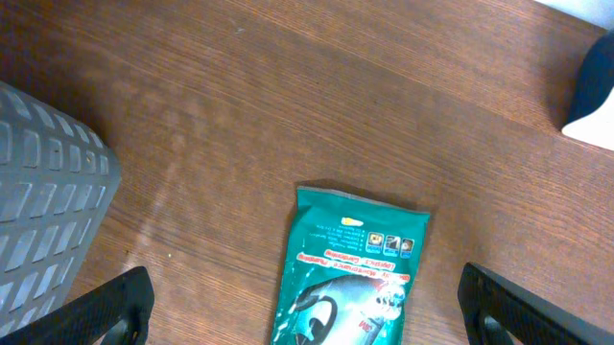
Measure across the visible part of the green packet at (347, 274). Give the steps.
Physical size ≈ 12.8 cm
Opposite edges: (285, 263), (410, 286)
Size in pixels = sqrt((410 - 285)^2 + (286 - 263)^2) = 127 px
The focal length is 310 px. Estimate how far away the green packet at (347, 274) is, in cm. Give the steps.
Distance = focal length * physical size / size in pixels = 310 * 12.8 / 127 = 31.2 cm
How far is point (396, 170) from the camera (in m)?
0.344
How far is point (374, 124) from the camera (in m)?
0.348
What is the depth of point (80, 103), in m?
0.334
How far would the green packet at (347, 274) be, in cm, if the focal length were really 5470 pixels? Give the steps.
Distance = focal length * physical size / size in pixels = 5470 * 12.8 / 127 = 551.3 cm
